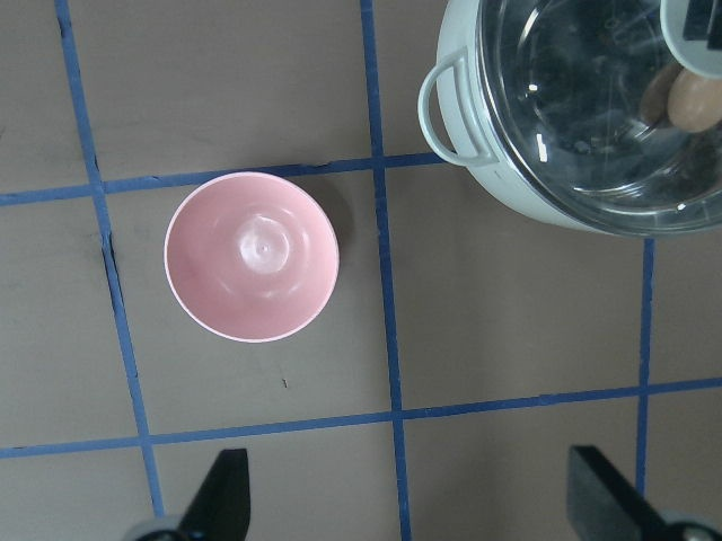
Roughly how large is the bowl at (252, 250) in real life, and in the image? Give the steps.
Actual span ≈ 13.3 cm
Edges: (165, 257), (339, 257)
Span in the image = 339 − 165 = 174 px
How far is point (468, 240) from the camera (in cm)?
46.3
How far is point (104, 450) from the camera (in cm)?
49.3
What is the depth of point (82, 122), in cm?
42.9
